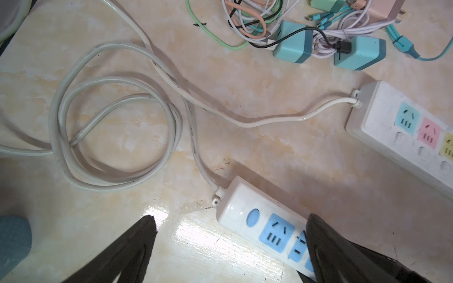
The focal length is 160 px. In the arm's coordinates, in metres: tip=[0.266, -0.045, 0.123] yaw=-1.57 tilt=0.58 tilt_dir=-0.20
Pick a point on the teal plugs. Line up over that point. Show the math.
Teal plugs: at (292, 45)
Spot straight below the gripper: (215, 186)
Error right in the picture: about 0.098 m
Error up in the picture: about 0.172 m
Picture right, in the arm's axes = (cos(yaw), sin(yaw)) = (cos(-1.57), sin(-1.57)) = (0.001, -1.000)
Picture up, in the arm's axes = (-sin(yaw), cos(yaw)) = (1.000, 0.001)
Move = error right * picture right + error up * picture up = 0.098 * (0.001, -1.000) + 0.172 * (1.000, 0.001) = (0.172, -0.098) m
Goal = tip + move = (0.266, -0.045) + (0.172, -0.098) = (0.438, -0.143) m
Length of the move = sqrt(0.172^2 + (-0.098)^2) = 0.198 m
Already lined up (within 0.02 m)? 0.198 >= 0.02, so no
